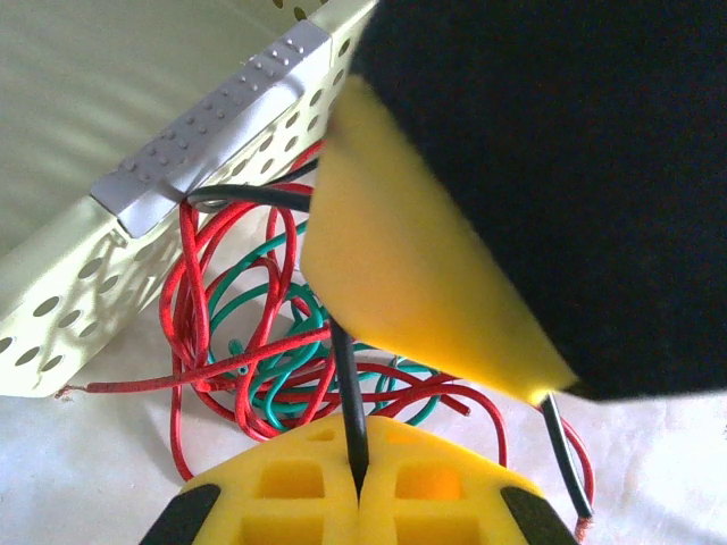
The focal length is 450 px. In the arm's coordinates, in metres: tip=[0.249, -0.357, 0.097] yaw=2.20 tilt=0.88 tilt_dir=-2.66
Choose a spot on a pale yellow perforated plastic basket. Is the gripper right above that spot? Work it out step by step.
Pale yellow perforated plastic basket: at (97, 74)
Where the gripper would land: (359, 439)
Error right in the image ~ -0.112 m
Error up in the image ~ 0.163 m
Image right, in the arm's axes = (cos(yaw), sin(yaw)) = (cos(2.20), sin(2.20)) = (-0.589, 0.808)
Image up, in the arm's axes = (-sin(yaw), cos(yaw)) = (-0.808, -0.589)
Move = error right * image right + error up * image up = -0.112 * (-0.589, 0.808) + 0.163 * (-0.808, -0.589) = (-0.066, -0.187) m
Target = tip + move = (0.249, -0.357) + (-0.066, -0.187) = (0.183, -0.544) m
Length of the move = sqrt((-0.066)**2 + (-0.187)**2) = 0.198 m
Lined up (within 0.02 m)? 0.198 >= 0.02, so no
